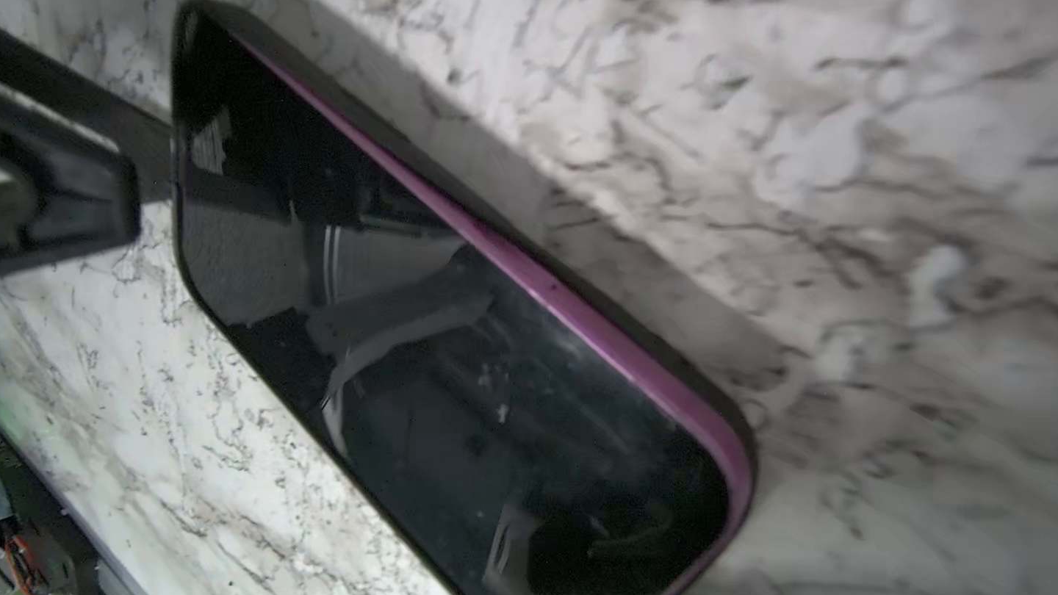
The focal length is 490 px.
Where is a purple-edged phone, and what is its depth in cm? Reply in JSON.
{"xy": [538, 443], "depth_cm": 8.7}
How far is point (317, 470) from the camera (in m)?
0.146
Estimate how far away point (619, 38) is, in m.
0.078
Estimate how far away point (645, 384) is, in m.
0.075
